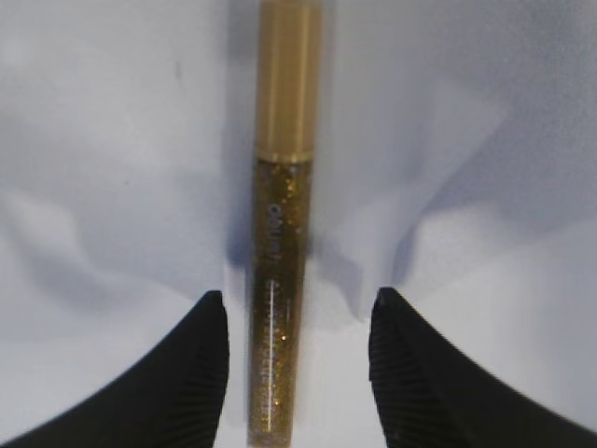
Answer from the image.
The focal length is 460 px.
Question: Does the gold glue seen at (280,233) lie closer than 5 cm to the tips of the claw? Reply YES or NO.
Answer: YES.

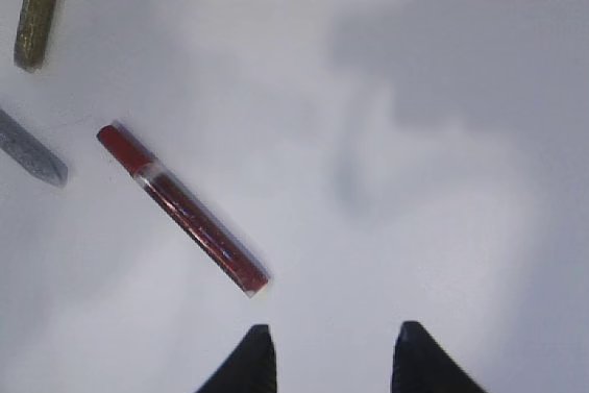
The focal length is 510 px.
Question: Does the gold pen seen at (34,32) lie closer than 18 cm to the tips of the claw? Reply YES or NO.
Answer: NO.

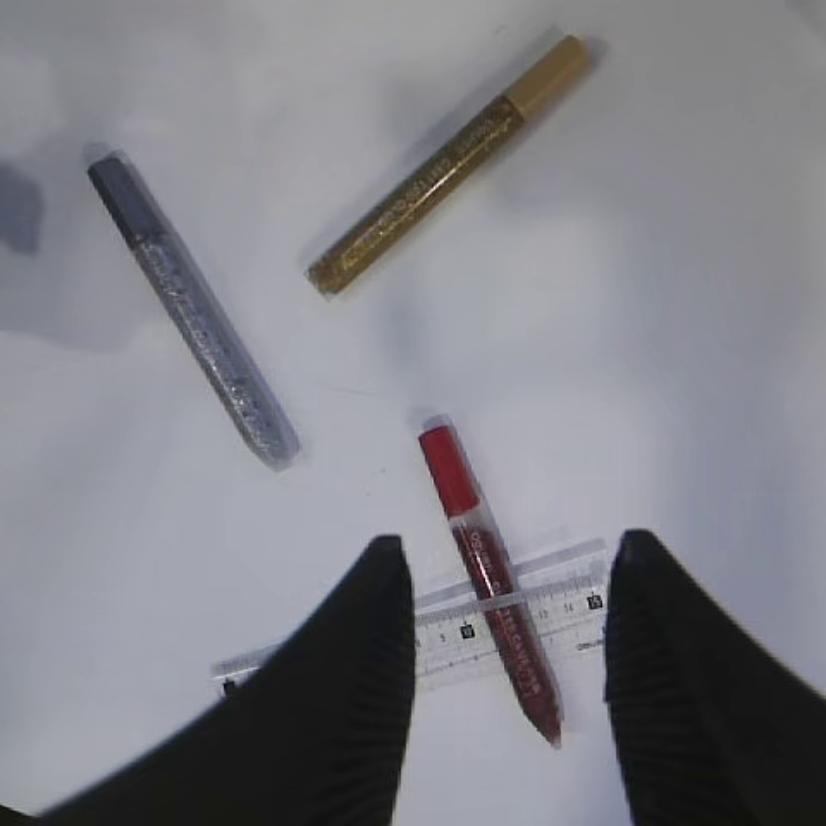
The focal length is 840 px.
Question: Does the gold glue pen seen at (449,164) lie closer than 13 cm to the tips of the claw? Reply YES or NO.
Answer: NO.

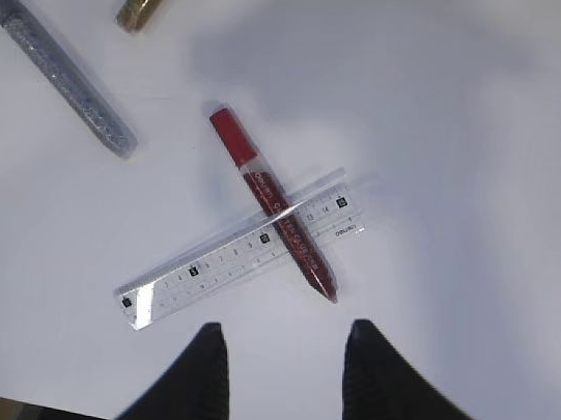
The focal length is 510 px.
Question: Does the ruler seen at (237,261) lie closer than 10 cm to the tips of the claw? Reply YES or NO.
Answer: NO.

